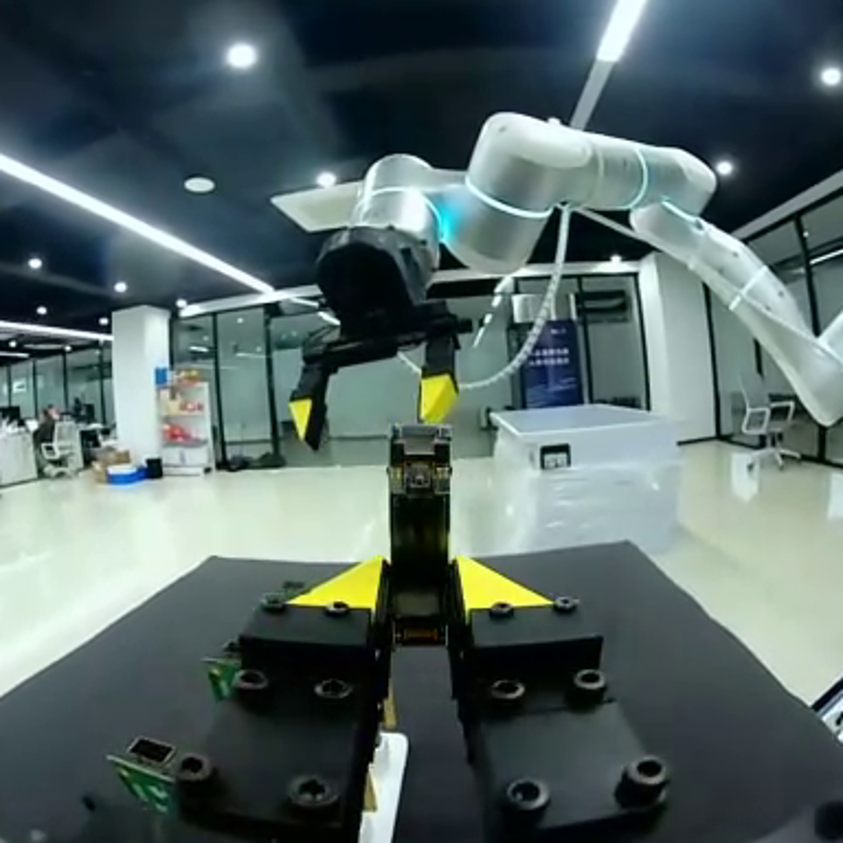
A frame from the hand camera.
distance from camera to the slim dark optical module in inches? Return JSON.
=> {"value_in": 4.2}
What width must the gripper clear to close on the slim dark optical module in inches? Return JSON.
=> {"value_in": 0.6}
